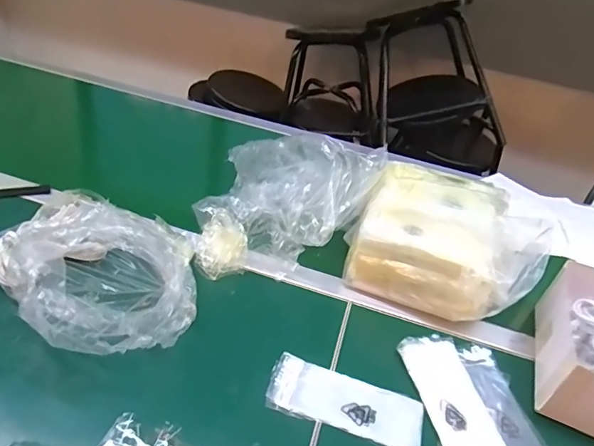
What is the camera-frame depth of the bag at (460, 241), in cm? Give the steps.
Edge pixels: (359, 217), (541, 277)
True size parallel to the image plane: about 28.4 cm
Size in pixels = sqrt((541 - 359)^2 + (277 - 217)^2) = 192 px
Focal length: about 480 px
Distance from the camera = focal length * true size / size in pixels = 480 * 28.4 / 192 = 71.0 cm
